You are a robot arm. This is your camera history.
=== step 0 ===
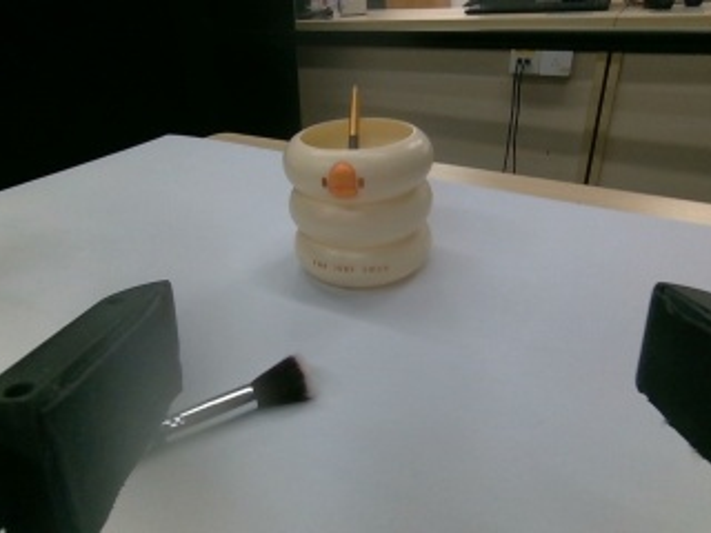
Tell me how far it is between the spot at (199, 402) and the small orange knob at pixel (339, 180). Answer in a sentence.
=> I get 147 millimetres.
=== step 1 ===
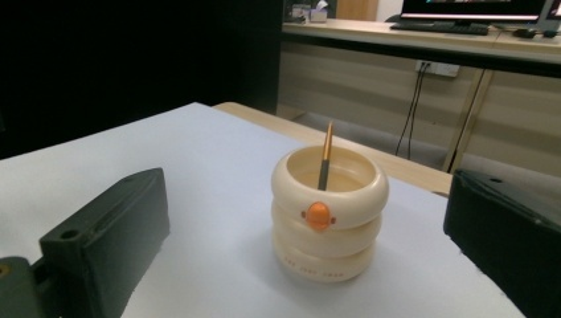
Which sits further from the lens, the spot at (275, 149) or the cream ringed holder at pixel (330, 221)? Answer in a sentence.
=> The spot at (275, 149) is further away.
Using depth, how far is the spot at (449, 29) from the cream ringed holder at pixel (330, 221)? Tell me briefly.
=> 1611 millimetres or so.
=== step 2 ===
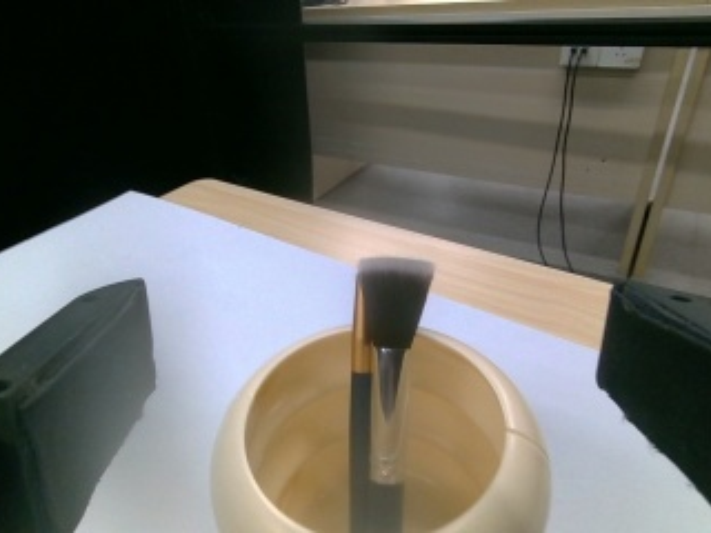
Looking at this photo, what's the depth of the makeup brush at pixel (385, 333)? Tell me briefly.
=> 160 millimetres or so.
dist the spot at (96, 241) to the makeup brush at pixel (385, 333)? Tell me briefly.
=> Just about 404 millimetres.
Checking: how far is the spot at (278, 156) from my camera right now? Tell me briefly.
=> Roughly 1376 millimetres.
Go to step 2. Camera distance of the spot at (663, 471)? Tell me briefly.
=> Estimated at 229 millimetres.
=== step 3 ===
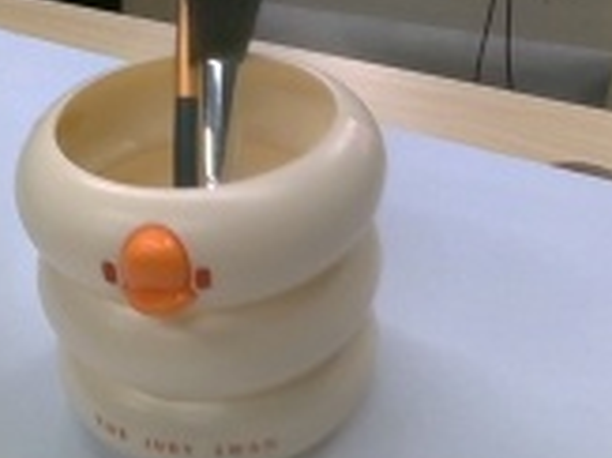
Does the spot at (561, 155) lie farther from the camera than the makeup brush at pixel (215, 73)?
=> Yes.
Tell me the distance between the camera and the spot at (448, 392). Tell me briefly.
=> Close to 272 millimetres.
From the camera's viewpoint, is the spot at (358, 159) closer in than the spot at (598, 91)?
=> Yes.
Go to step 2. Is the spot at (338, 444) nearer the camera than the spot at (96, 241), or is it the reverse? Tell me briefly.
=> the spot at (338, 444)
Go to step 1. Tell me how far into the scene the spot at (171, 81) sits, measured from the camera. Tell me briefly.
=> Close to 1241 millimetres.
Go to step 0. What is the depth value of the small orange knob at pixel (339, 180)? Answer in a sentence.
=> That's 293 millimetres.
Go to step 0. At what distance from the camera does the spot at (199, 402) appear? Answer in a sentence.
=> I'd say 247 millimetres.
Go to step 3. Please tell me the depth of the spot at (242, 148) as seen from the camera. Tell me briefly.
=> Roughly 257 millimetres from the viewpoint.
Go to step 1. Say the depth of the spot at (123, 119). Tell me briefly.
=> Maybe 1160 millimetres.
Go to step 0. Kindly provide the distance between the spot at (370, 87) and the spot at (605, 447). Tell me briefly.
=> Roughly 1684 millimetres.
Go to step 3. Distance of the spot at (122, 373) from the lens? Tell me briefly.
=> About 221 millimetres from the camera.
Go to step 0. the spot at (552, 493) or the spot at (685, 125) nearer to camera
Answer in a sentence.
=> The spot at (552, 493) is in front.
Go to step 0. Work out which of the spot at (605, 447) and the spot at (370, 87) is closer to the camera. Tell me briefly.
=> The spot at (605, 447), by the look of it.
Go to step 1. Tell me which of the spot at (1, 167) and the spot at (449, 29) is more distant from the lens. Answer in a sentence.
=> It's the spot at (449, 29).
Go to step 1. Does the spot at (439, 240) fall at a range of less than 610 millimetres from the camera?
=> Yes.
